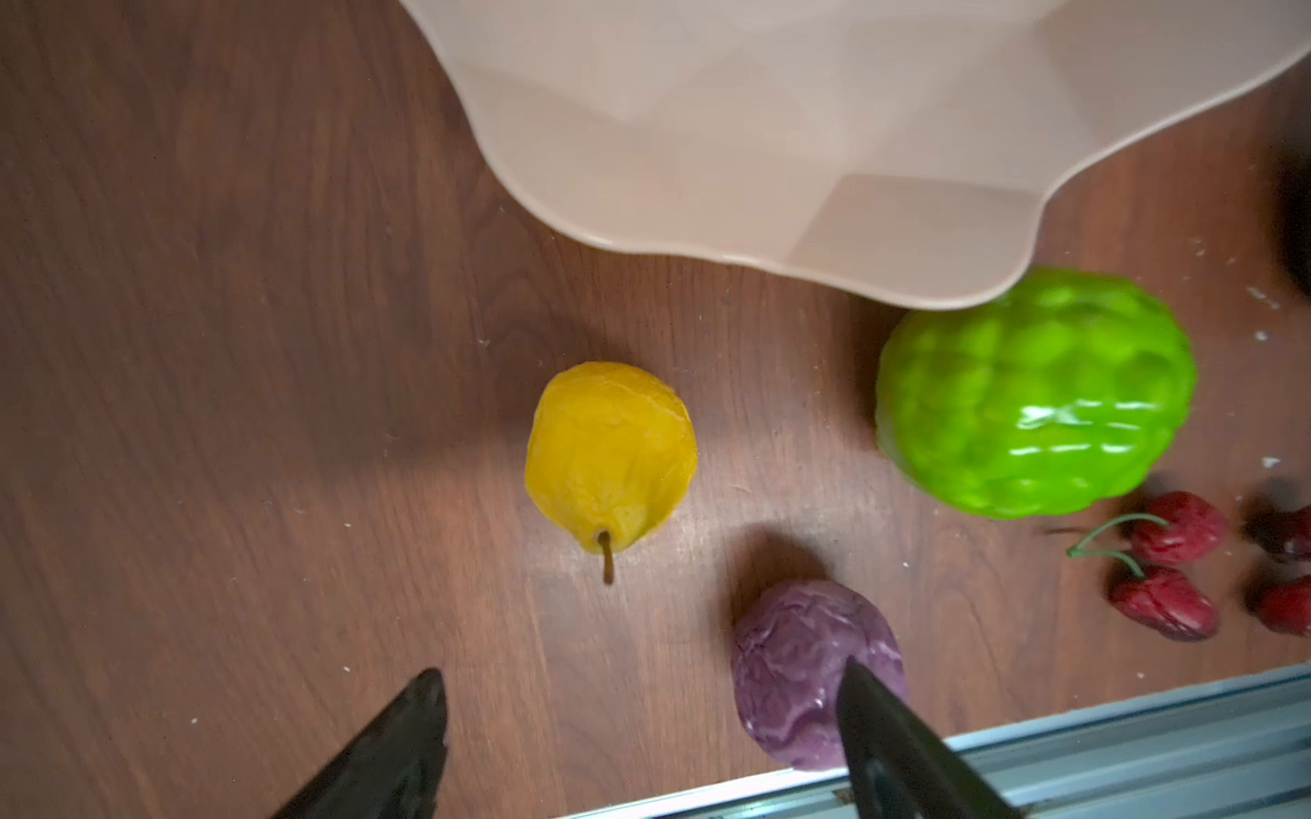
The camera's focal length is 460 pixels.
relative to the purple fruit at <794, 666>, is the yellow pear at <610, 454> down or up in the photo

up

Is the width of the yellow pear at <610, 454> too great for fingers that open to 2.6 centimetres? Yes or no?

yes

